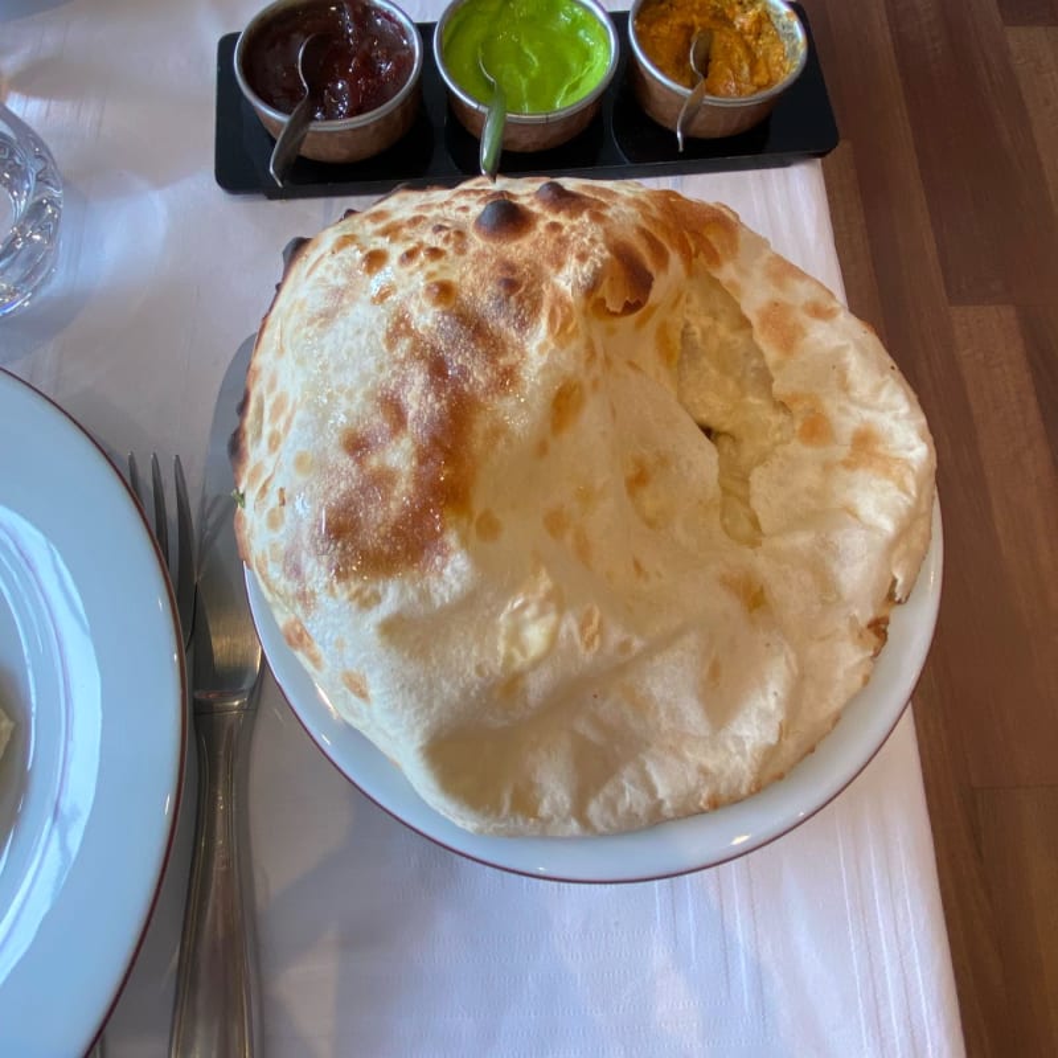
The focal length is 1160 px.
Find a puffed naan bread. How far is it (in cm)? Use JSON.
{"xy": [574, 497], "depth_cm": 30.5}
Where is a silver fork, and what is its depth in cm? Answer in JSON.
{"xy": [160, 532], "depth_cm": 38.8}
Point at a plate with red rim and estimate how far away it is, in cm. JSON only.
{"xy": [664, 836], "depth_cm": 31.6}
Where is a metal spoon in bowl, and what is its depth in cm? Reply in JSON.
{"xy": [302, 109], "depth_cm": 42.4}
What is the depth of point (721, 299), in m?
0.343
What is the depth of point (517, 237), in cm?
31.3
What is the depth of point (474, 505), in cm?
29.4
